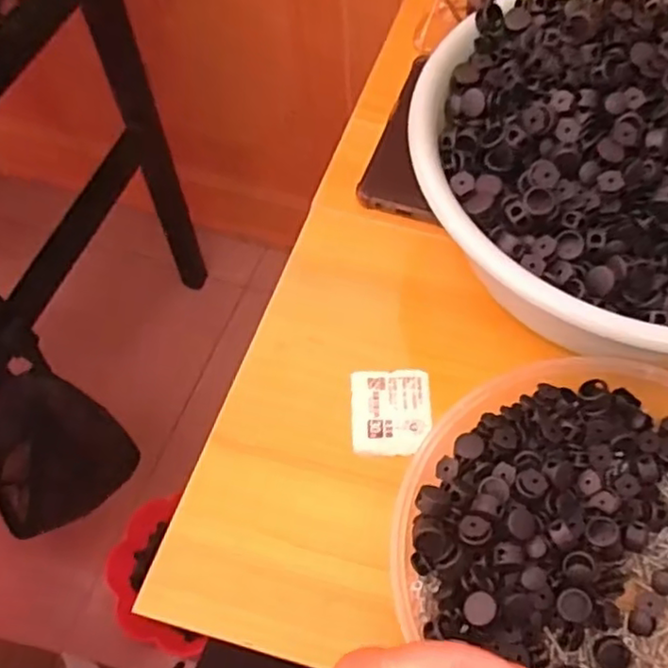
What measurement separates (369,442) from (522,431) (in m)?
0.092

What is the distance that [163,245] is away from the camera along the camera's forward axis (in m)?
1.069

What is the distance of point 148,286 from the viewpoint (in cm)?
108.0

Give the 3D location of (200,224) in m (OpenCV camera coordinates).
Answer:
(-0.206, -0.165, 1.092)

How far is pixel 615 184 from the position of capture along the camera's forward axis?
0.366 meters

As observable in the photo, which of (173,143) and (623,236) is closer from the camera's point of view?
(623,236)

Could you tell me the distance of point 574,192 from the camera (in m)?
0.375

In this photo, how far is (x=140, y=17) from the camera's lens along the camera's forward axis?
908 millimetres

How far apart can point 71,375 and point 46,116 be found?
46.6cm

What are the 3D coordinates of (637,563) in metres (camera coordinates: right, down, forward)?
(0.165, 0.126, 0.333)

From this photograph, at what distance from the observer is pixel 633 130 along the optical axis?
37.4cm

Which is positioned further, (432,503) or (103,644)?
(103,644)

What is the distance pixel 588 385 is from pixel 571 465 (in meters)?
0.055

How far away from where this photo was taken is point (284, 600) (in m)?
0.343

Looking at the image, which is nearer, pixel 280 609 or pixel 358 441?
pixel 280 609

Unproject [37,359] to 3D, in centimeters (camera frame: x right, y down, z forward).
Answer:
(-27.8, 2.9, 65.2)

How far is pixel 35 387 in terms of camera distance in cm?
63.5

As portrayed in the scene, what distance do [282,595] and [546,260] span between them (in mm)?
232

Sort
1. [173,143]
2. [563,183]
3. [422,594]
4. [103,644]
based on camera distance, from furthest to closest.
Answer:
[173,143]
[103,644]
[563,183]
[422,594]

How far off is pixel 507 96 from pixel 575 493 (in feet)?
0.805

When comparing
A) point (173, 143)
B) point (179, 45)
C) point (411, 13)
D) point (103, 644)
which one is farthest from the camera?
point (173, 143)

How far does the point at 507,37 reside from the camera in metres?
0.448

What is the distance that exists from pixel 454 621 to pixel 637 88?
322 millimetres
